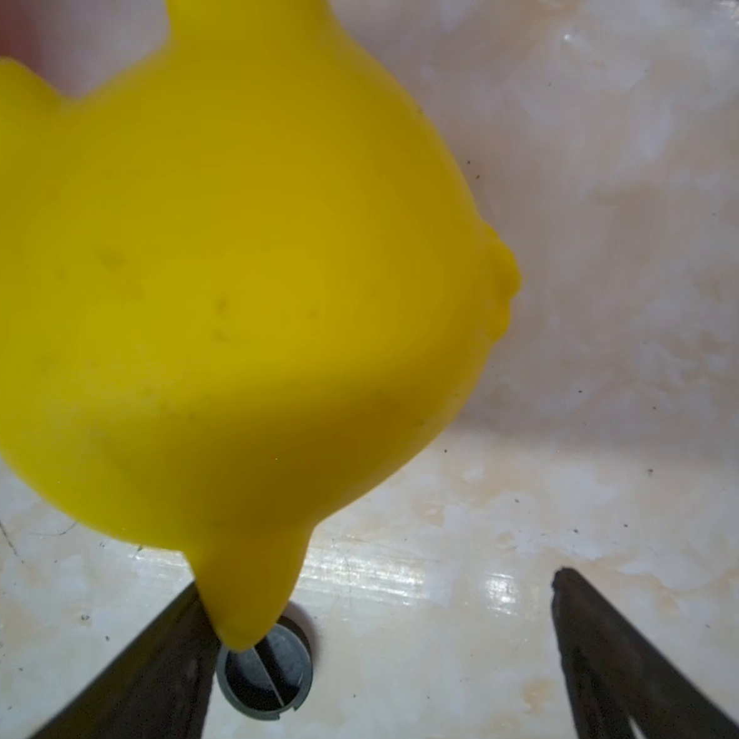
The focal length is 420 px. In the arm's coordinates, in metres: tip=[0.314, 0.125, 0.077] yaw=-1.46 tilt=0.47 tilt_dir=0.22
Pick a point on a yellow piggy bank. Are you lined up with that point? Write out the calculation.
Yellow piggy bank: pixel (236, 279)
Going straight down, the gripper lands at: (397, 499)
Gap right in the image ≈ -0.021 m
Gap up in the image ≈ 0.062 m
Image right, in the arm's axes = (cos(yaw), sin(yaw)) = (cos(-1.46), sin(-1.46)) = (0.111, -0.994)
Image up, in the arm's axes = (-sin(yaw), cos(yaw)) = (0.994, 0.111)
Move = gap right × image right + gap up × image up = -0.021 × (0.111, -0.994) + 0.062 × (0.994, 0.111) = (0.059, 0.028) m
Goal = tip + move = (0.314, 0.125) + (0.059, 0.028) = (0.373, 0.153) m
Length of the move = √(0.059² + 0.028²) = 0.065 m
Lined up (within 0.02 m)? 0.065 ≥ 0.02, so no
